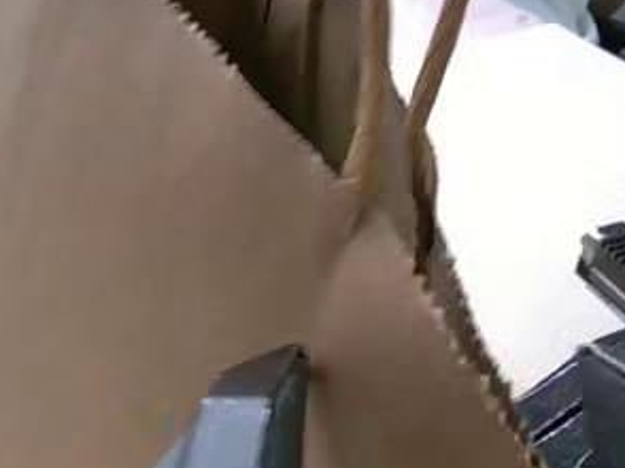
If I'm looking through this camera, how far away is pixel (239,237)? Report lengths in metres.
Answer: Pixel (239,237) sits about 0.113 metres away.
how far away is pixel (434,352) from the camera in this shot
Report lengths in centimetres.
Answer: About 9.0 centimetres.
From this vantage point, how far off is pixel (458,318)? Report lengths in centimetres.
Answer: Roughly 9.2 centimetres.
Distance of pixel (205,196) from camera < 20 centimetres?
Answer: Yep
